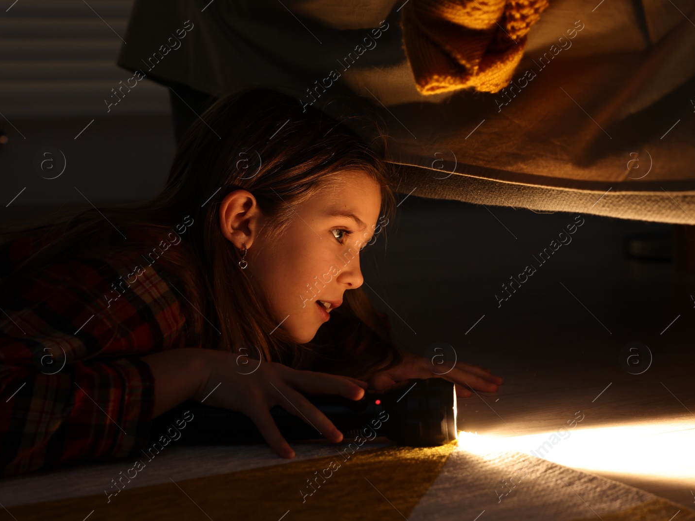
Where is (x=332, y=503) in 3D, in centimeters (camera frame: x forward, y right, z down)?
(57, -1, 20)

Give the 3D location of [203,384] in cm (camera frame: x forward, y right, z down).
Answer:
(74, -16, 14)

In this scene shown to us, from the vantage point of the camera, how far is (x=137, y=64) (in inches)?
54.9

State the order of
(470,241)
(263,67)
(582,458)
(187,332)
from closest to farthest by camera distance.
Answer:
1. (582,458)
2. (187,332)
3. (263,67)
4. (470,241)

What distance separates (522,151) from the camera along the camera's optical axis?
852mm

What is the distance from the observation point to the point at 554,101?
83 cm

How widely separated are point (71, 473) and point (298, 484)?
9.1 inches

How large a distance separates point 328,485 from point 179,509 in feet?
0.43

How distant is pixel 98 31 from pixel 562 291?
82.3 inches

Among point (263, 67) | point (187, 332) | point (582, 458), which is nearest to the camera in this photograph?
point (582, 458)

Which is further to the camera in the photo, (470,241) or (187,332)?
(470,241)

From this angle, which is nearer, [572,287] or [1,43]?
[572,287]

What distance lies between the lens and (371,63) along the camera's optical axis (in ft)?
3.07

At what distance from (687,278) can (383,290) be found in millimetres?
811

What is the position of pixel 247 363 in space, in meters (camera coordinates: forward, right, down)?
(0.75, -0.11, 0.11)

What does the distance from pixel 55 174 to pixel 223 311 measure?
89.5 inches

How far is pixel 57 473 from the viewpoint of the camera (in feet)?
2.16

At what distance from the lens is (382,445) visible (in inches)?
28.3

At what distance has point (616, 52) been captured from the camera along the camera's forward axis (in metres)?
0.80

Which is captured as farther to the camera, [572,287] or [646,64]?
[572,287]

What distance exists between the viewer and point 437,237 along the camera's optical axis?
2641mm

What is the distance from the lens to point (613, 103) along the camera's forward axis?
0.79m

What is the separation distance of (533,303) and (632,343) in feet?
1.18
